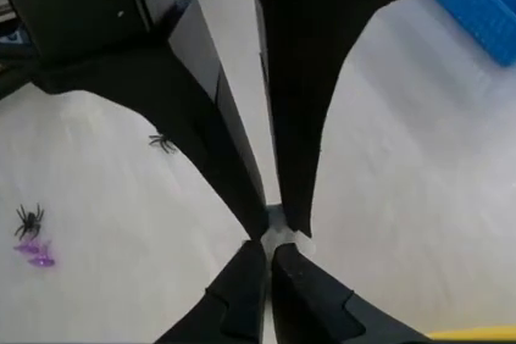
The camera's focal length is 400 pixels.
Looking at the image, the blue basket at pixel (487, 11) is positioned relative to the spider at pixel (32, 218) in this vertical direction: up.
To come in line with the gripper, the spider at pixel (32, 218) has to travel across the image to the right.
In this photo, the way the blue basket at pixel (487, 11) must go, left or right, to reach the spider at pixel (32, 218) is left.
